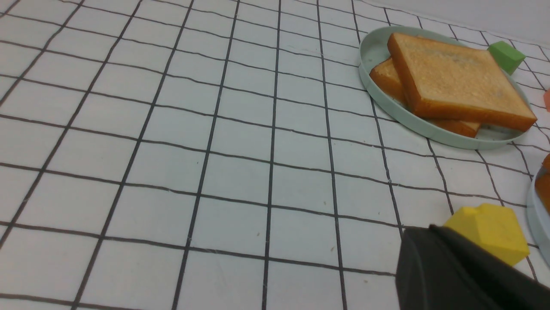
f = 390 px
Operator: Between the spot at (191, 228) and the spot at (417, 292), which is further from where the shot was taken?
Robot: spot at (191, 228)
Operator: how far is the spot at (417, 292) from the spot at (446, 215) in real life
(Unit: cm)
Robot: 21.9
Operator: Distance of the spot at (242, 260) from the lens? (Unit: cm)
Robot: 22.8
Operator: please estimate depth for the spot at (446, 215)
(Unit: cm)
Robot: 29.3
